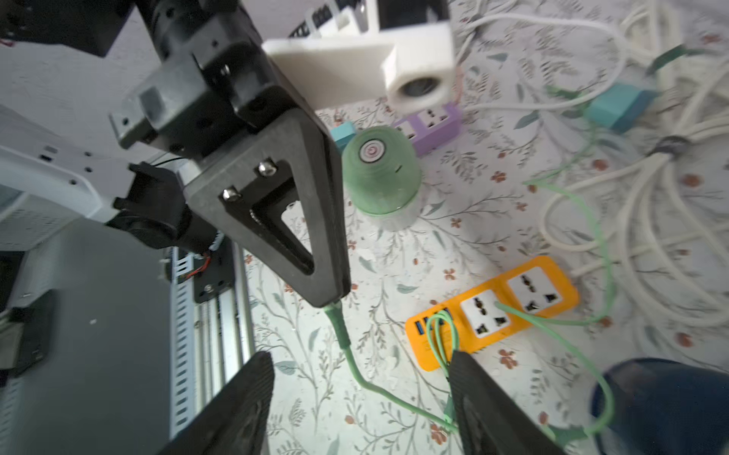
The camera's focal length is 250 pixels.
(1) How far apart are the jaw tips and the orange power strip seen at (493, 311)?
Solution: 0.200 metres in a straight line.
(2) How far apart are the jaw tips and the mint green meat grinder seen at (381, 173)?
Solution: 0.185 metres in a straight line.
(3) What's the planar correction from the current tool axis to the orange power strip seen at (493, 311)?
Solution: It's 0.126 metres right and 0.094 metres down.
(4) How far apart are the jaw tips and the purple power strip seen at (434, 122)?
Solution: 0.335 metres in a straight line.
